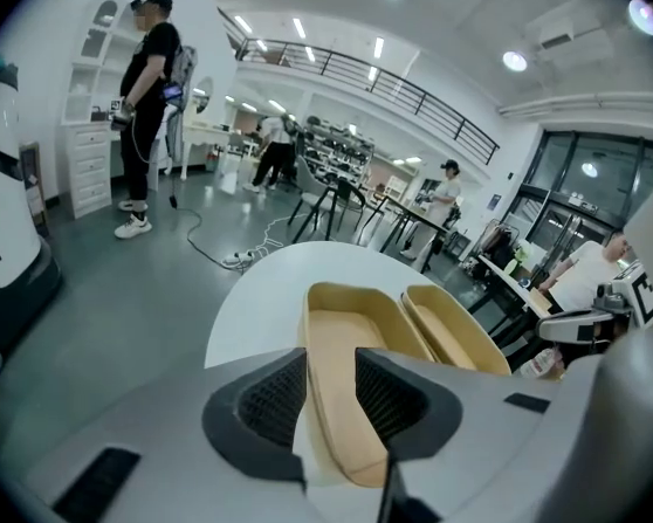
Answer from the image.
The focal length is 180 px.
the power strip at 238,257 range from camera ... 3.9 feet
estimated 3D distance, the power strip at 238,257 to point 357,105 ... 15.0 feet
point 219,247/point 334,179 farther from lens ... point 334,179
point 433,136 depth ... 11.4 feet
point 357,105 z distance from camera ... 11.2 feet
